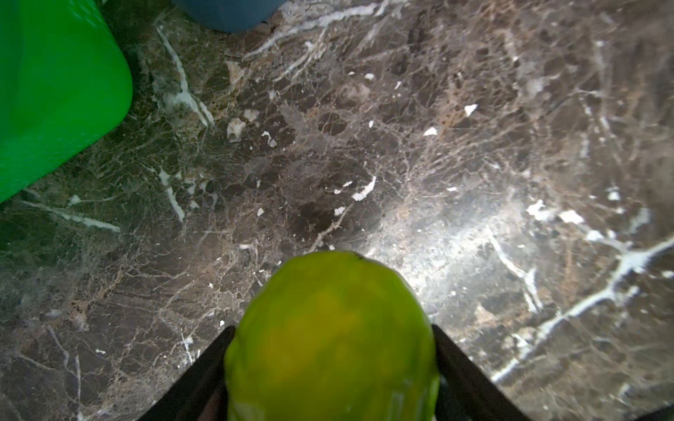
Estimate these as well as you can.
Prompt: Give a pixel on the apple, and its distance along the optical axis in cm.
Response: (x=330, y=291), 7.0 cm

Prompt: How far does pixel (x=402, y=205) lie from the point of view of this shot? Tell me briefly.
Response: 17.0 cm, roughly.

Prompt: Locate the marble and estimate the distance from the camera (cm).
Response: (x=401, y=146), 16.4 cm

